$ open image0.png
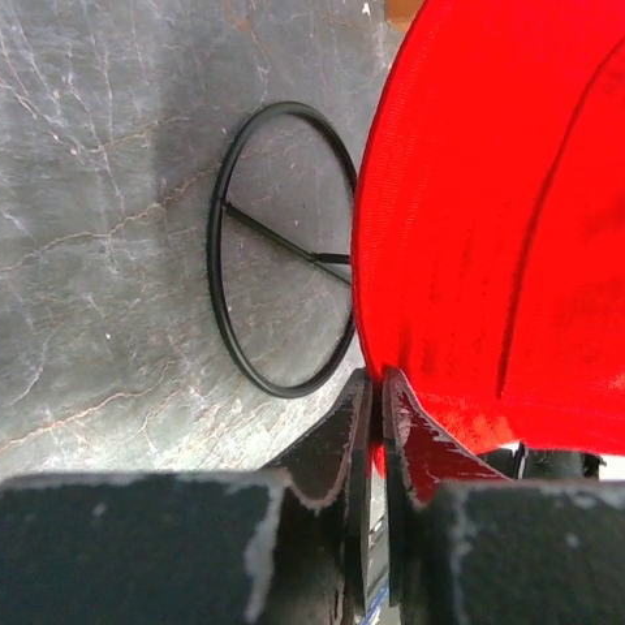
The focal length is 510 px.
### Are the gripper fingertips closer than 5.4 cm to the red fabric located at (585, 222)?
No

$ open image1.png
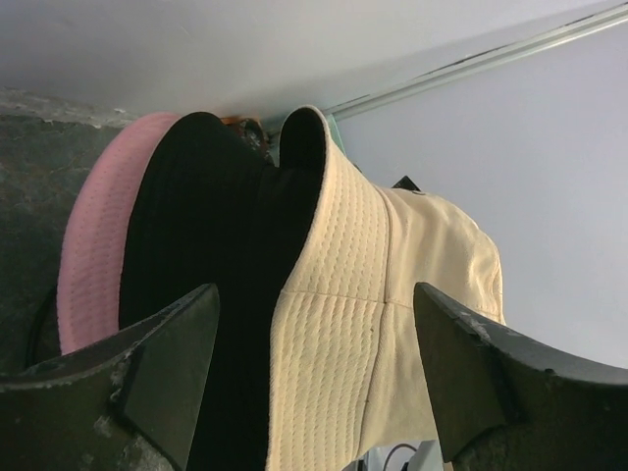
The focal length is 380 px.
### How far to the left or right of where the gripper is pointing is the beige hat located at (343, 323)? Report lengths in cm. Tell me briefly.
Looks like 1.3 cm to the right.

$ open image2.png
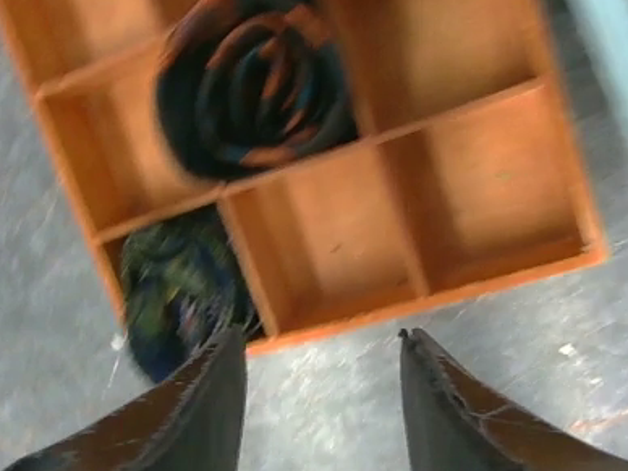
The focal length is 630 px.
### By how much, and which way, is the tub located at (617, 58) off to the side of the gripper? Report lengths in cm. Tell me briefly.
Best guess: 8.8 cm to the right.

